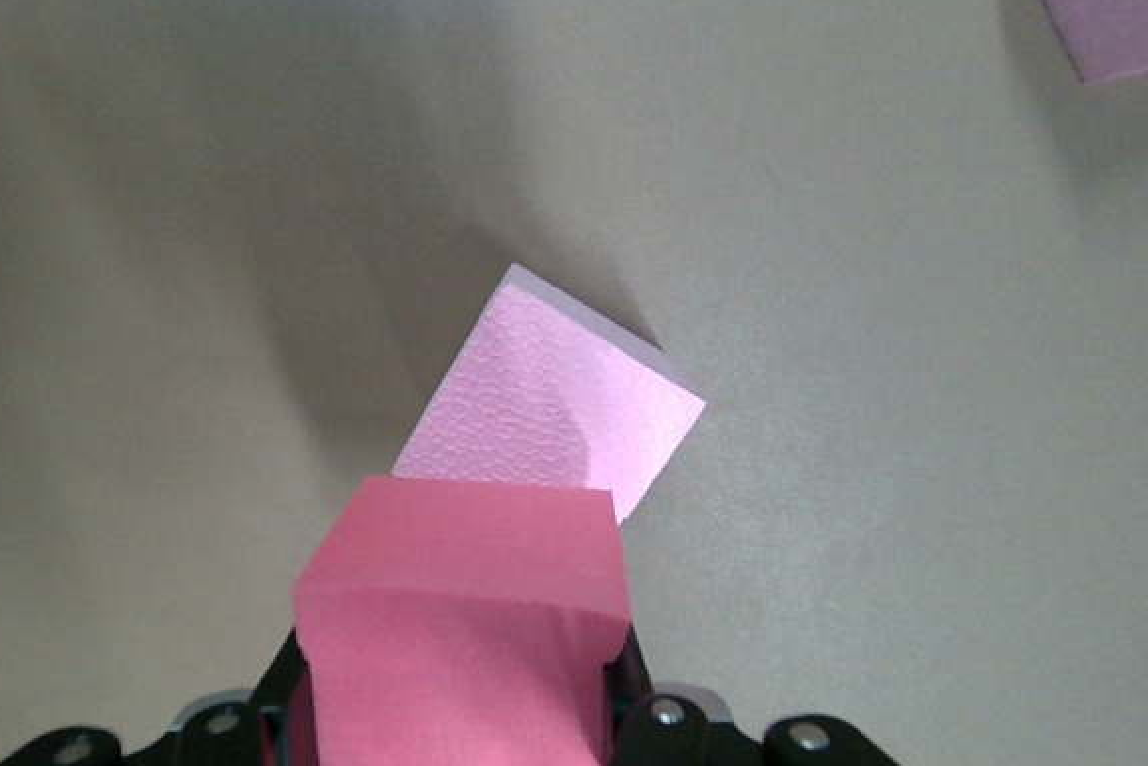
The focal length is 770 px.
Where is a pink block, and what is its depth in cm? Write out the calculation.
Location: (554, 396)
Edges: (452, 367), (649, 484)
Span in pixels = √((649 - 452)² + (484 - 367)²) = 229 px
True span ≈ 5.8 cm
Distance = focal length × true span / span in pixels = 770 × 5.8 / 229 = 19.5 cm
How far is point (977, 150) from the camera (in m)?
0.235
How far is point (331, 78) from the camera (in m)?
0.239
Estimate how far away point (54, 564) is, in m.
0.277
